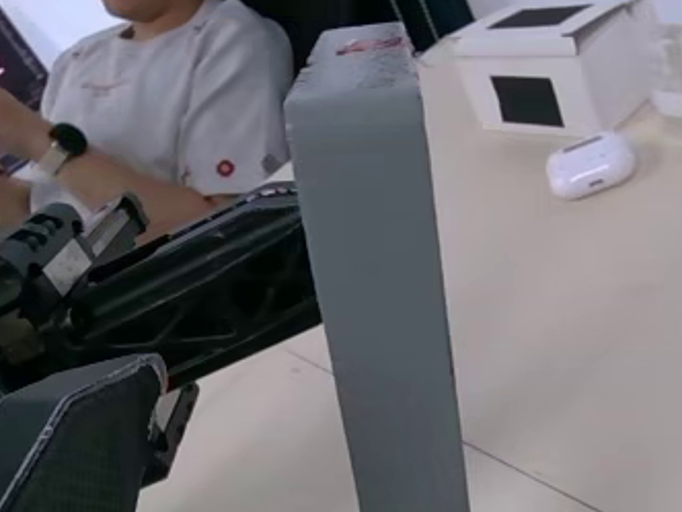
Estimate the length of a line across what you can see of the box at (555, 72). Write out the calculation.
Real size ≈ 8.7 cm
Edge pixels: (550, 6), (561, 135)
Apparent size = √((561 − 550)² + (135 − 6)²) = 129 px
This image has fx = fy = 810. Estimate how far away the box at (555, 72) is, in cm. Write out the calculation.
Distance = focal length × real size ÷ apparent size = 810 × 8.7 ÷ 129 = 54.6 cm
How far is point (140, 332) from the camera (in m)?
0.149
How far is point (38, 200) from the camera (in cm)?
103.9
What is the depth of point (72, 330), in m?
0.150
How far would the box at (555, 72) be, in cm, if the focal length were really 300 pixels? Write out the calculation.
Distance = focal length × real size ÷ apparent size = 300 × 8.7 ÷ 129 = 20.2 cm
